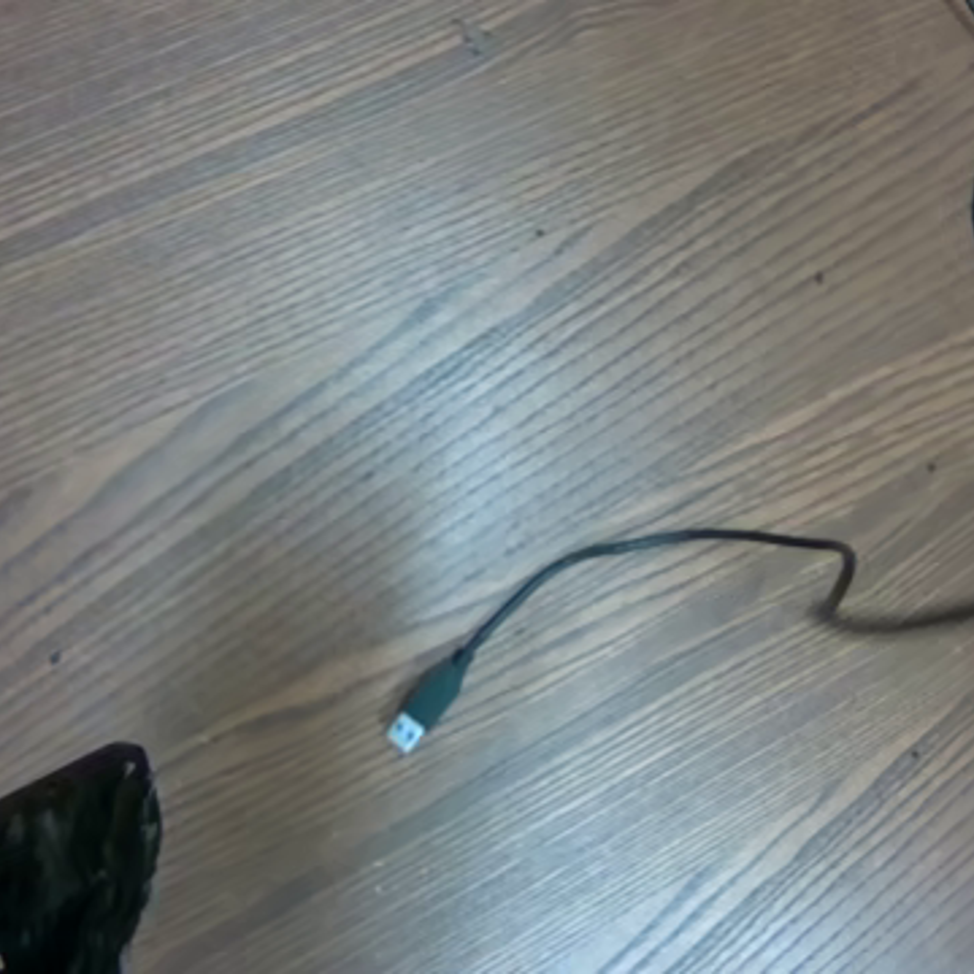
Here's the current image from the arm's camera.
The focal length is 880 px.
The left/right displacement of the small plug at (x=434, y=693) relative to the tool tip is 6.9 cm to the left.
The along-axis distance from the fingertips to the small plug at (x=434, y=693) works out to 22.8 cm.
